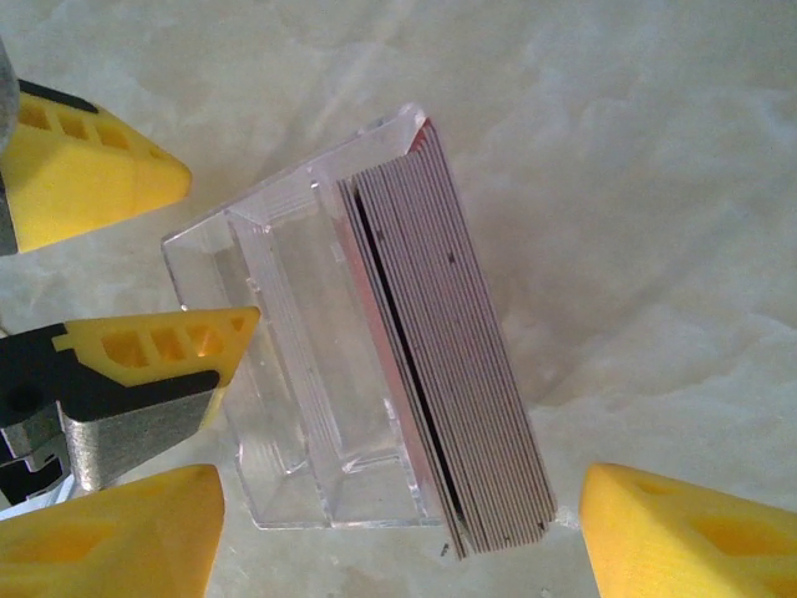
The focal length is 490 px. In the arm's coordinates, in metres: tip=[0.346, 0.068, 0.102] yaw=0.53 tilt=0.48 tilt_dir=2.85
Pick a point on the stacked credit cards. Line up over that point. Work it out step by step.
Stacked credit cards: pixel (455, 361)
Where the gripper would land: (418, 466)
Error right in the picture ≈ 0.007 m
Error up in the picture ≈ 0.022 m
Picture right, in the arm's axes = (cos(yaw), sin(yaw)) = (cos(0.53), sin(0.53)) = (0.863, 0.506)
Picture up, in the arm's axes = (-sin(yaw), cos(yaw)) = (-0.506, 0.863)
Move = error right × picture right + error up × picture up = 0.007 × (0.863, 0.506) + 0.022 × (-0.506, 0.863) = (-0.005, 0.023) m
Goal = tip + move = (0.346, 0.068) + (-0.005, 0.023) = (0.341, 0.091) m
Distance to move = √((-0.005)² + 0.023²) = 0.024 m
Lined up already (within 0.02 m)? 0.024 ≥ 0.02, so no
